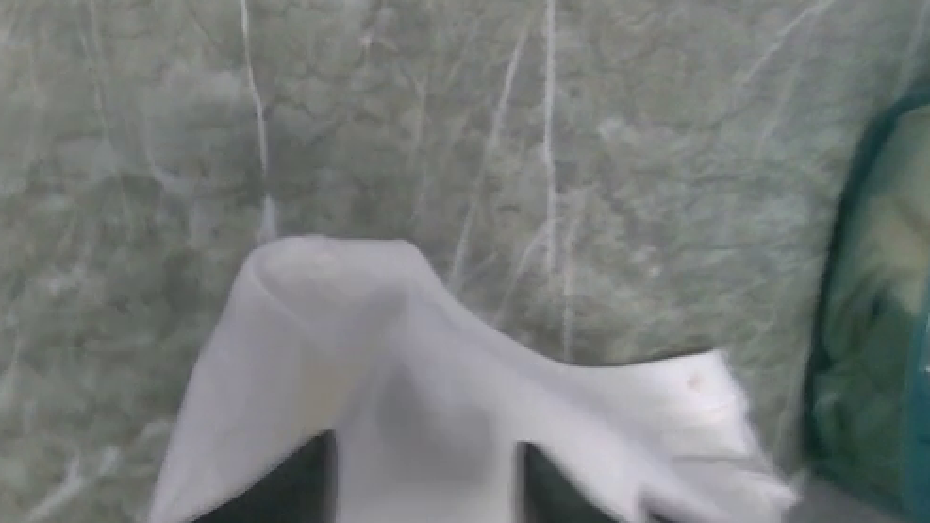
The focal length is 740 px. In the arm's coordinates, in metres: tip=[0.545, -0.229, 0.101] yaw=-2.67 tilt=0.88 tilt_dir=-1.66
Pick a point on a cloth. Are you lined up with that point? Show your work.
Cloth: pixel (340, 335)
Going straight down, the gripper lands at: (292, 390)
Error right in the picture ~ 0.014 m
Error up in the picture ~ 0.016 m
Picture right, in the arm's axes = (cos(yaw), sin(yaw)) = (cos(-2.67), sin(-2.67)) = (-0.891, -0.454)
Picture up, in the arm's axes = (-sin(yaw), cos(yaw)) = (0.454, -0.891)
Move = error right * picture right + error up * picture up = 0.014 * (-0.891, -0.454) + 0.016 * (0.454, -0.891) = (-0.005, -0.021) m
Goal = tip + move = (0.545, -0.229) + (-0.005, -0.021) = (0.540, -0.250) m
Length of the move = sqrt((-0.005)**2 + (-0.021)**2) = 0.022 m
Lined up (within 0.02 m)? 0.022 >= 0.02, so no
